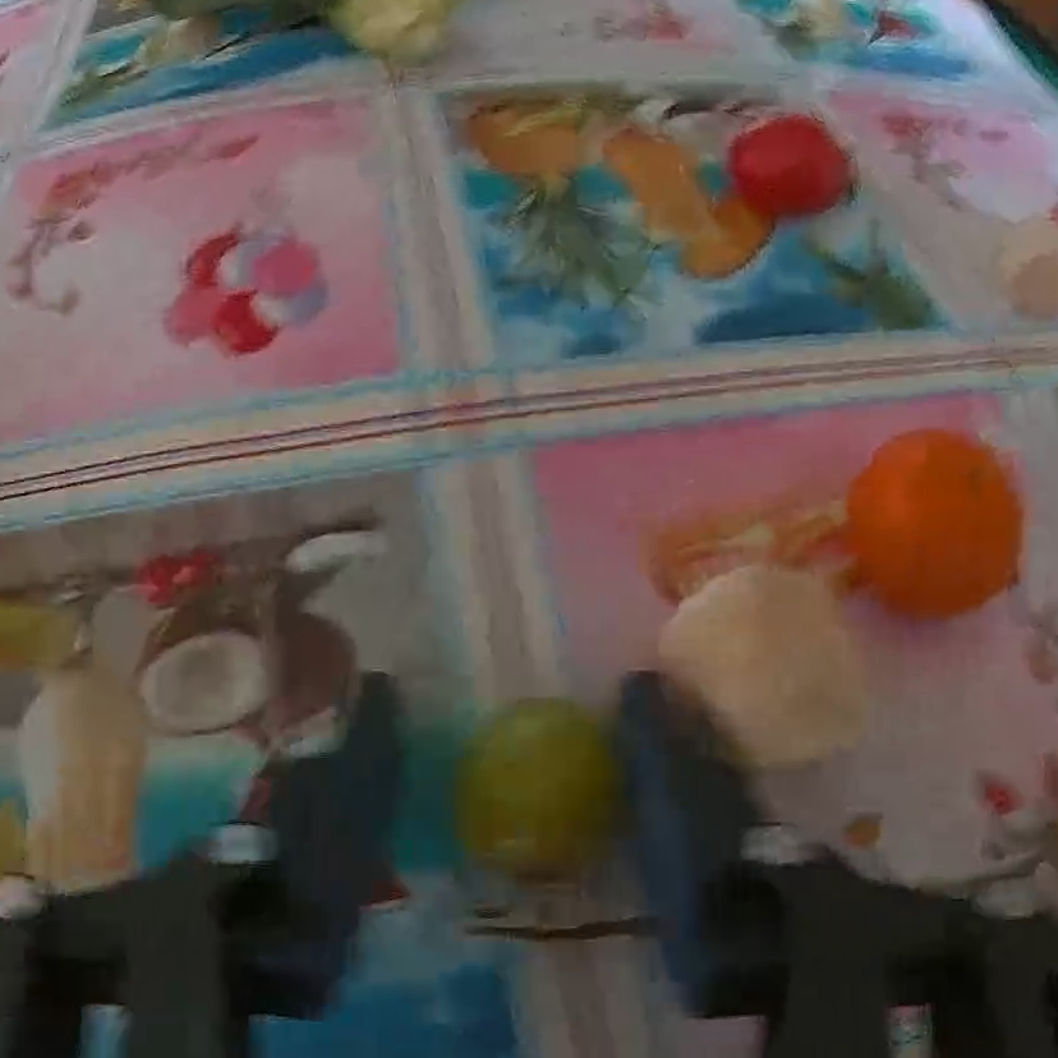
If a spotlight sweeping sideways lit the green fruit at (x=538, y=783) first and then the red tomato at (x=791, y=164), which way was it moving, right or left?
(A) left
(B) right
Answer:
B
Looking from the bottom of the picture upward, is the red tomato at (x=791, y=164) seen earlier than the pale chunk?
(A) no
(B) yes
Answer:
A
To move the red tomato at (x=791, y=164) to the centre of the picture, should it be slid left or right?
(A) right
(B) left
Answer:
B
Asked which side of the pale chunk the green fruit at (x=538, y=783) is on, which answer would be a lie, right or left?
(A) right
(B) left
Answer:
A
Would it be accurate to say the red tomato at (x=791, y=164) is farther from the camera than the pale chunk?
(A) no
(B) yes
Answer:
B
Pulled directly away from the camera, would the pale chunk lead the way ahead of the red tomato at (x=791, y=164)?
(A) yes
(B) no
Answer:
B
